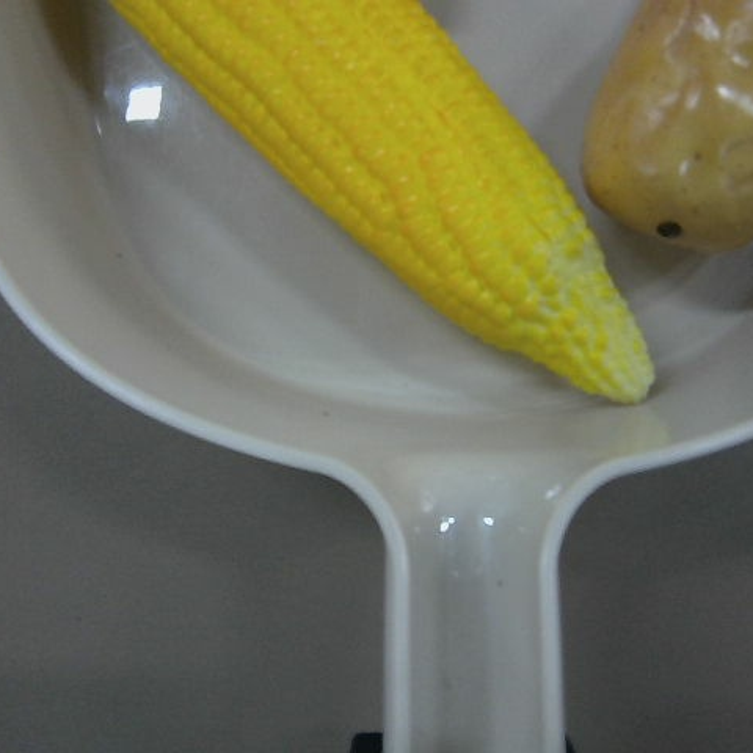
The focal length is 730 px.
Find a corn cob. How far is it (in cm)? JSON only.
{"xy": [353, 93], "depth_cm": 15.9}
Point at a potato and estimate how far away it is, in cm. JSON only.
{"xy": [727, 98], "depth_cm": 14.9}
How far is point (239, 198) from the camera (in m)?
0.197
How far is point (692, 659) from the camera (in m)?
0.210
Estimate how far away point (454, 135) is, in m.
0.161
